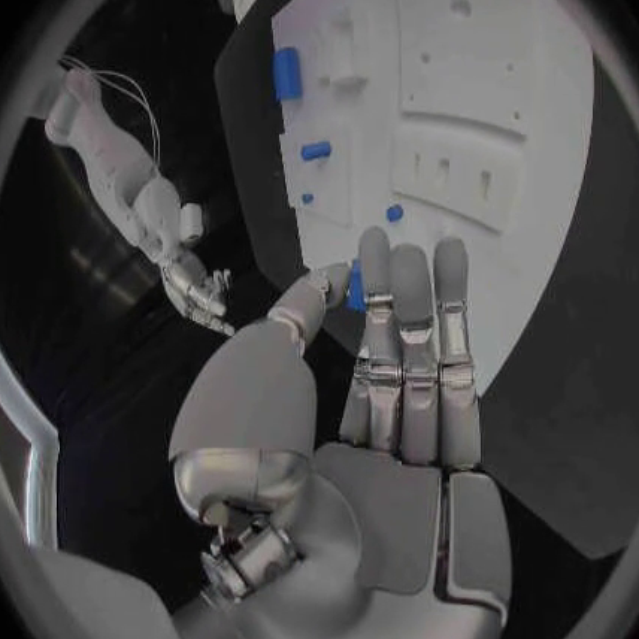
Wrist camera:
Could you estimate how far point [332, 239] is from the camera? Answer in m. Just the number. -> 0.300
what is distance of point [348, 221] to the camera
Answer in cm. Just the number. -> 25.1
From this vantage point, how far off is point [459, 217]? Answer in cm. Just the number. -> 14.5
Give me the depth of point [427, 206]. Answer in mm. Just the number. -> 166
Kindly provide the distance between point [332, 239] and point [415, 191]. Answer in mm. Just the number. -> 153
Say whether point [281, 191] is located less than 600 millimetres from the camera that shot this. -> Yes.
